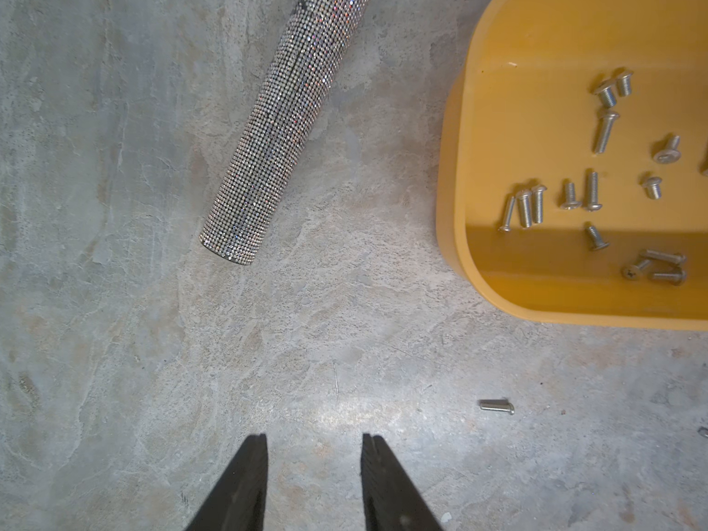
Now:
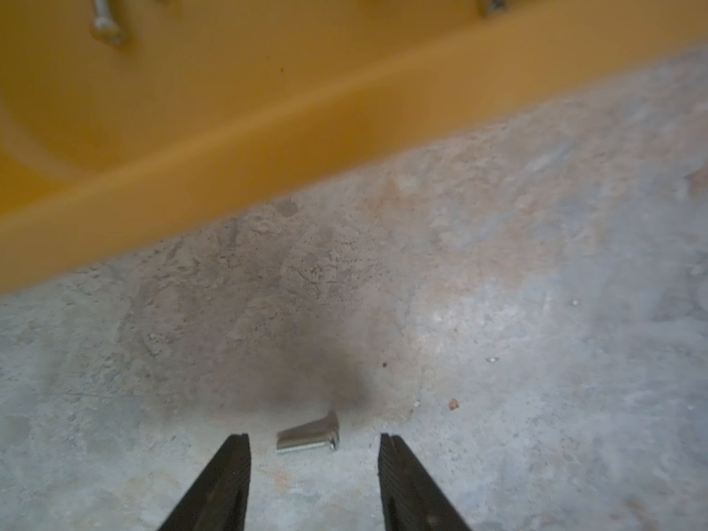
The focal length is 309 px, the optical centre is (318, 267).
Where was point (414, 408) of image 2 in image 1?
[547, 406]
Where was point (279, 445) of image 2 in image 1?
[480, 404]
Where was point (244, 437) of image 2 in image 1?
on the gripper
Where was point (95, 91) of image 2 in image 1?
[487, 238]
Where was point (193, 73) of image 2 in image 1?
[524, 248]
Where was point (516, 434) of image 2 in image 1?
[586, 434]
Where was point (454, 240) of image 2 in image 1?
[588, 339]
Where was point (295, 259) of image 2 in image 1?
[525, 323]
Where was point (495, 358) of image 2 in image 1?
[588, 394]
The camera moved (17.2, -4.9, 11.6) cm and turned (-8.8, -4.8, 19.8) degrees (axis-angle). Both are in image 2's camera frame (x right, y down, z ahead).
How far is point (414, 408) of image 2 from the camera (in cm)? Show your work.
Match in image 1: (547, 406)
Lens distortion: small, but non-square pixels can throw off triangulation
Estimated depth ≈ 10.3 cm
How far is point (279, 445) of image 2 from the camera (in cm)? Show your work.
Match in image 1: (480, 404)
Lens distortion: small, but non-square pixels can throw off triangulation
Estimated depth ≈ 11.0 cm
